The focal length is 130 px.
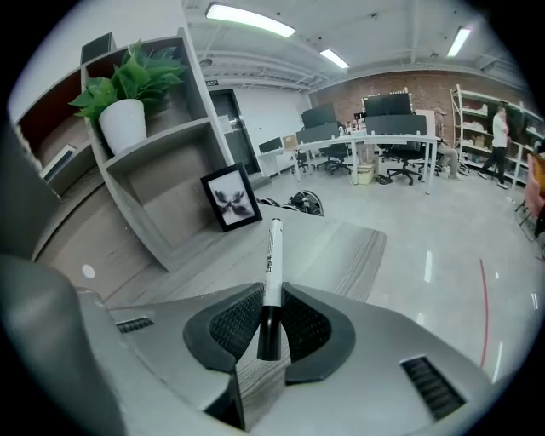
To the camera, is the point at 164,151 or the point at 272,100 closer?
the point at 164,151

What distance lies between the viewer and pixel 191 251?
0.301m

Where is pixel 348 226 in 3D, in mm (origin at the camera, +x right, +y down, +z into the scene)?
(142, 15, 220)

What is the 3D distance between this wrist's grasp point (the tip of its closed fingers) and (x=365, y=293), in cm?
12.1

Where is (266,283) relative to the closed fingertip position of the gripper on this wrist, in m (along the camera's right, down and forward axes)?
(0.002, 0.007, 0.003)

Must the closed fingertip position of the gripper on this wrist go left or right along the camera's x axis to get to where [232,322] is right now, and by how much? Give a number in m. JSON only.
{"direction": "left", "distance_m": 0.018}

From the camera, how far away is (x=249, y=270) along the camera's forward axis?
20.4 cm

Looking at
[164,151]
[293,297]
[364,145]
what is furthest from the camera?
[364,145]

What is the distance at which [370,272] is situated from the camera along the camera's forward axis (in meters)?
0.136

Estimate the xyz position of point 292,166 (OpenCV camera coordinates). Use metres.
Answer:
(0.594, -1.538, 3.671)

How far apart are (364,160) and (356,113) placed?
2.517m

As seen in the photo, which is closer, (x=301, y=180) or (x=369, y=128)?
(x=369, y=128)

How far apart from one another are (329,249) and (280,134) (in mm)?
3978

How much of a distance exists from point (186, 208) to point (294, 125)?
14.229ft

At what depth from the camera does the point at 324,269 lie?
0.166 meters

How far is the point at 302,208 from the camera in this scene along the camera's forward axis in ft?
3.637

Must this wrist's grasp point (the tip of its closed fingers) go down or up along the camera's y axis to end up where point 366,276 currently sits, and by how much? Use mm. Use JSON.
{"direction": "down", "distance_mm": 22}

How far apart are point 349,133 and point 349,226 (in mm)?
2160

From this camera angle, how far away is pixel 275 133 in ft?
10.570

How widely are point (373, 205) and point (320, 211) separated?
2.516 ft

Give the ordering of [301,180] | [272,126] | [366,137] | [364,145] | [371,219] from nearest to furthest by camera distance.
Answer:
[371,219], [366,137], [364,145], [301,180], [272,126]

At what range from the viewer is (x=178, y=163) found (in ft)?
1.030

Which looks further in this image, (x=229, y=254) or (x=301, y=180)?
(x=301, y=180)

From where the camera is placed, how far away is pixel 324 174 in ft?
8.800

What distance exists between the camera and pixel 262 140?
3090mm

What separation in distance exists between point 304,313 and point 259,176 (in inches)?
134.13

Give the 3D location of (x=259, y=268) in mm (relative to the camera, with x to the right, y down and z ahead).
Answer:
(-22, 83, 202)
